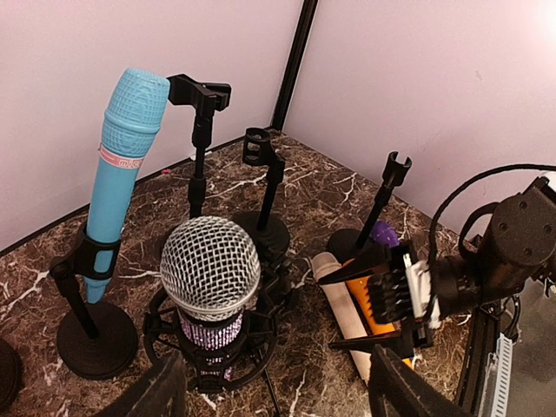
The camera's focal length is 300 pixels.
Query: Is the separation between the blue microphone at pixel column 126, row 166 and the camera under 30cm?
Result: yes
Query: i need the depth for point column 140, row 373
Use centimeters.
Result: 30.6cm
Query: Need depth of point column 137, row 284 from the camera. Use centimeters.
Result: 40.4cm
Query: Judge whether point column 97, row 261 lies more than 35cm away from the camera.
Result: no
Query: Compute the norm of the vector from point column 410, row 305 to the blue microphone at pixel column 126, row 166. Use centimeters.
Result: 22.6cm
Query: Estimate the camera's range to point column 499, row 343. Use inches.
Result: 17.2in
